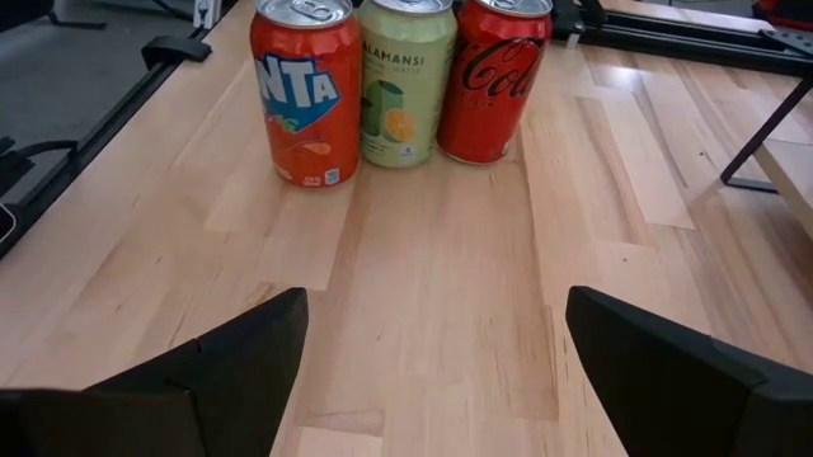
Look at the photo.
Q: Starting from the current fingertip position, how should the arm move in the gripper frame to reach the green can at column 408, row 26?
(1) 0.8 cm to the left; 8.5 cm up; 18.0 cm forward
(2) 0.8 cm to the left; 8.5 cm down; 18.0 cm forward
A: (1) 0.8 cm to the left; 8.5 cm up; 18.0 cm forward
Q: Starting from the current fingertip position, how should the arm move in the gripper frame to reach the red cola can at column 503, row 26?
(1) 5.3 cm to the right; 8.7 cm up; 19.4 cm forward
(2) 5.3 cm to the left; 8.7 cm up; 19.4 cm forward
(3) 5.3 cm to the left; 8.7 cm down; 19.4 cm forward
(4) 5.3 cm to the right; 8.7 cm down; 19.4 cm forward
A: (1) 5.3 cm to the right; 8.7 cm up; 19.4 cm forward
